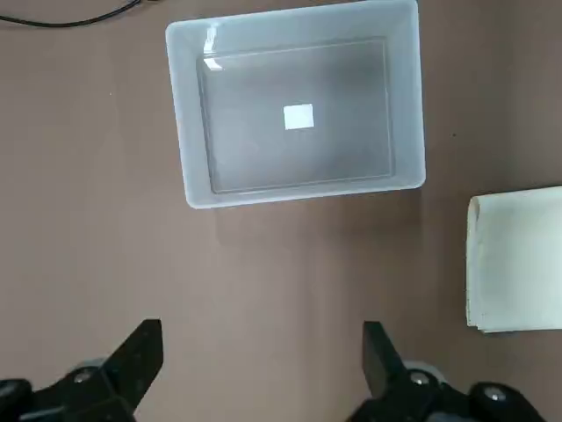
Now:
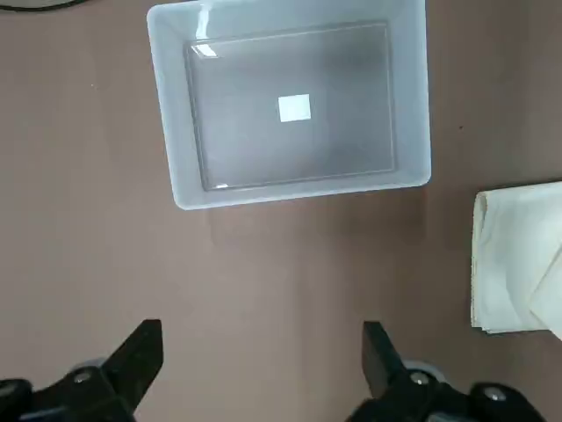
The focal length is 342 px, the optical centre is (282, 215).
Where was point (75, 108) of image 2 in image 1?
[94, 115]
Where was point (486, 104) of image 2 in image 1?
[479, 114]
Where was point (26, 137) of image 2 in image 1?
[49, 142]
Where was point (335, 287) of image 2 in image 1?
[337, 287]
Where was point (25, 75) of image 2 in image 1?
[50, 85]
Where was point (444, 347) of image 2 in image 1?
[442, 346]
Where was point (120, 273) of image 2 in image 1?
[132, 271]
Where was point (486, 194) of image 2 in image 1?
[478, 199]
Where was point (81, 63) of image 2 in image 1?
[101, 74]
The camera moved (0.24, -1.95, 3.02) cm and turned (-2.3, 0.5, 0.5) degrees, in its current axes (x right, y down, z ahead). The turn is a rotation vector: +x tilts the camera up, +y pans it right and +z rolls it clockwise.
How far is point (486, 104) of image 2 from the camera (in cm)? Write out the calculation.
Same point in image 1: (479, 114)
Lens distortion: small
With the camera's turn undone = (479, 114) rotated by (2.3, -0.5, -0.5) degrees = (477, 98)
Disparity in x = 477 - 486 = -9 px, too small to triangulate
Depth ~ 50.3 cm
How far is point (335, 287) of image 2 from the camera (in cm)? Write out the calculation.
Same point in image 1: (337, 287)
Lens distortion: small
With the camera's turn undone = (337, 287) rotated by (2.3, -0.5, -0.5) degrees = (334, 272)
Disparity in y = 272 - 287 = -15 px
Pixels from centre = 272 - 215 = 57 px
Depth = (focal length * move down - pixels from centre * move ahead) / disparity = (342 * (-1.95) - 57 * 3.02) / (-15) = (-666.9 - 172.14) / (-15) = -839.04 / (-15) = 55.9 cm
